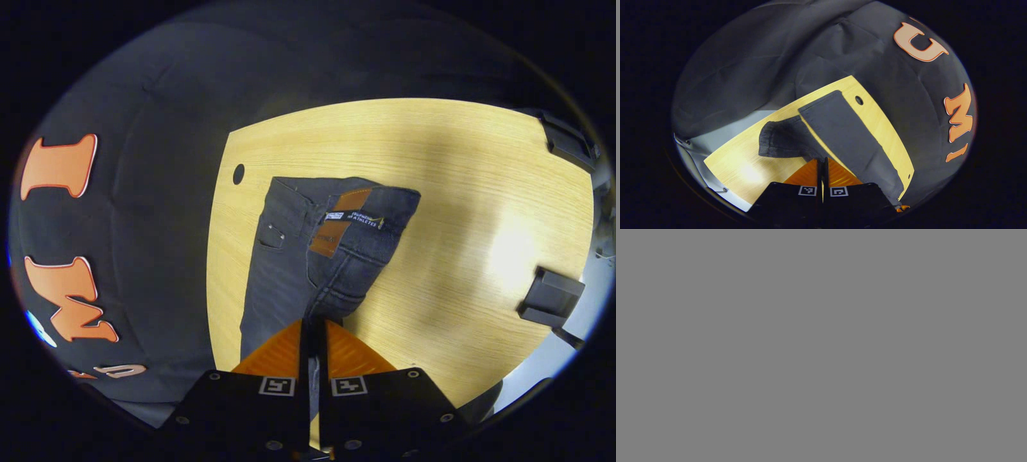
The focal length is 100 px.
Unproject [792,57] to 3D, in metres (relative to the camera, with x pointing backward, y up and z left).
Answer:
(-0.465, 0.391, 0.180)

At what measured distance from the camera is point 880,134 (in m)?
0.437

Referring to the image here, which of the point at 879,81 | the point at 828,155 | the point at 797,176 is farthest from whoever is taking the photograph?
the point at 879,81

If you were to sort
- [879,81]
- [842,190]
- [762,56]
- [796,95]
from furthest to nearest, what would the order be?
1. [796,95]
2. [879,81]
3. [762,56]
4. [842,190]

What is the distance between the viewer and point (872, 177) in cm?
29.4

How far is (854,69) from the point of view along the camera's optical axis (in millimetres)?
514

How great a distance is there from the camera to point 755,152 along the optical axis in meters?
0.183

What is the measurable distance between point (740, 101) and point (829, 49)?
709 mm

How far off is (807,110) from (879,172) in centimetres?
41.0

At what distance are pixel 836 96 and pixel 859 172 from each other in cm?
33.2

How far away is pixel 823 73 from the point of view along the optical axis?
61.2cm

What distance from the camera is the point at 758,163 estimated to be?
17.4 cm

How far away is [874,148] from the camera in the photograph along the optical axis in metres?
0.369

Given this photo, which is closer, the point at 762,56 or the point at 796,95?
the point at 762,56

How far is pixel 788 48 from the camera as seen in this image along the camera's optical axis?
0.389 meters

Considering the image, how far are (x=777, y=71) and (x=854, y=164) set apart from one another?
0.660 metres

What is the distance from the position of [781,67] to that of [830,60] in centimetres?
30.1

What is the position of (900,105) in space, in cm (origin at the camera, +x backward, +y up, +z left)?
(-44.4, 7.3, -43.4)

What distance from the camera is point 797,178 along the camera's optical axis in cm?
8.4

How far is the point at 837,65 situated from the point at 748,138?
614mm

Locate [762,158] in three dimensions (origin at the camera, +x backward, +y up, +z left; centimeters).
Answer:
(-18.6, -10.7, 13.9)

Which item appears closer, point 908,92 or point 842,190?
point 842,190

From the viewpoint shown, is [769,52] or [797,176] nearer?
[797,176]
